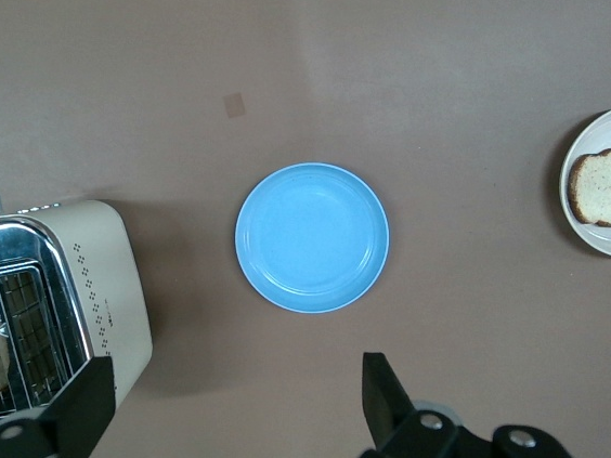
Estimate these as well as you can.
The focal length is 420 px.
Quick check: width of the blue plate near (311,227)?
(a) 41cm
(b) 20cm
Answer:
(b) 20cm
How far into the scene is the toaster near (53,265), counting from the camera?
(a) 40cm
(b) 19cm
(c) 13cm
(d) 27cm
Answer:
(a) 40cm
